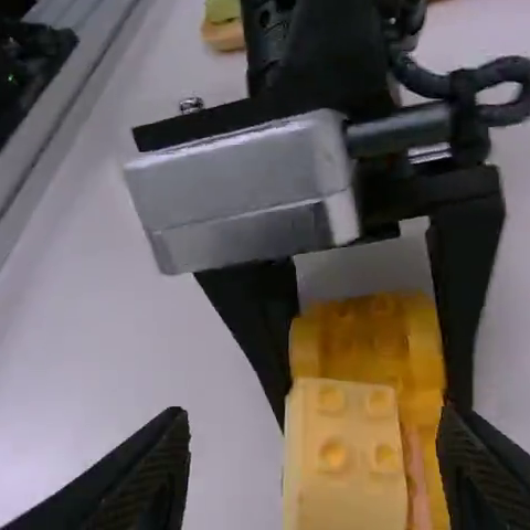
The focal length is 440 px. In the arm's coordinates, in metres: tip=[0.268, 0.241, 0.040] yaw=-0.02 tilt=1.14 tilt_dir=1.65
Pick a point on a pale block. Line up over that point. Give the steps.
Pale block: pixel (345, 453)
Where the gripper would land: (342, 468)
Error right in the picture ≈ 0.001 m
Error up in the picture ≈ 0.004 m
Picture right, in the arm's axes = (cos(yaw), sin(yaw)) = (cos(-0.02), sin(-0.02)) = (1.000, -0.020)
Picture up, in the arm's axes = (-sin(yaw), cos(yaw)) = (0.020, 1.000)
Move = error right * picture right + error up * picture up = 0.001 * (1.000, -0.020) + 0.004 * (0.020, 1.000) = (0.001, 0.004) m
New position = tip + move = (0.268, 0.241) + (0.001, 0.004) = (0.269, 0.245) m
Length of the move = sqrt(0.001^2 + 0.004^2) = 0.004 m
Already lined up (within 0.02 m)? 0.004 < 0.02, so yes
